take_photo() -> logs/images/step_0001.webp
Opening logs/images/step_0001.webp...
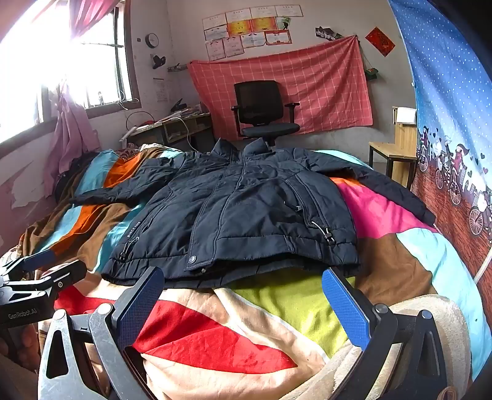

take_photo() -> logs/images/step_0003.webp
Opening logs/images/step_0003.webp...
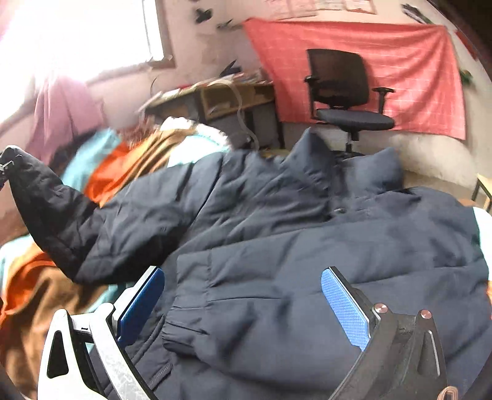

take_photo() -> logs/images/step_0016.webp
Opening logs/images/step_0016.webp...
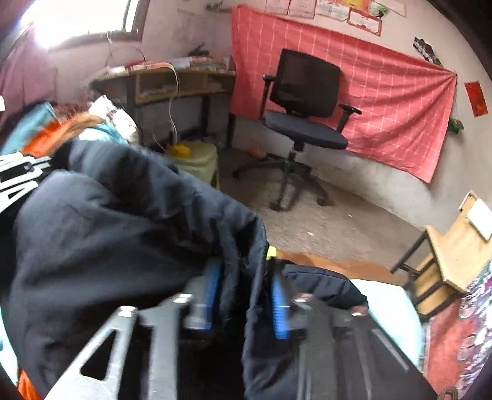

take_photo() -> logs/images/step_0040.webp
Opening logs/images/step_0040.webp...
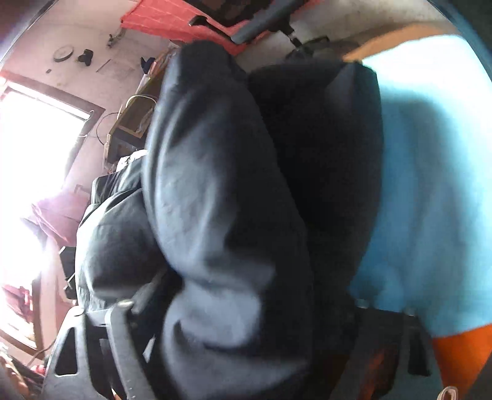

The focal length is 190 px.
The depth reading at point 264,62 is 117.1 cm.
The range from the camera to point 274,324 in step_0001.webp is 19.5 cm.
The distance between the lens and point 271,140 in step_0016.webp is 150.9 cm.
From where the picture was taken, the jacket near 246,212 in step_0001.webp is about 29.1 cm away.
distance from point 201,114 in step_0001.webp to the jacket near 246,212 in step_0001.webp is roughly 162.7 cm
